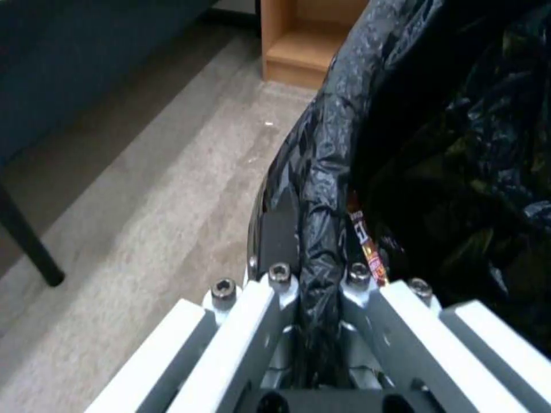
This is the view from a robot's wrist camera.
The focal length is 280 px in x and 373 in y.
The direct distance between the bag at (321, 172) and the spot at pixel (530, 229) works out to 178 millimetres.
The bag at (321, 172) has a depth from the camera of 102 millimetres.
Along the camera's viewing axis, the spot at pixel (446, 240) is 215 millimetres out.
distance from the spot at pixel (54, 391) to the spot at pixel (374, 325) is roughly 489 millimetres
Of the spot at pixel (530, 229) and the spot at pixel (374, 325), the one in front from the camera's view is the spot at pixel (374, 325).
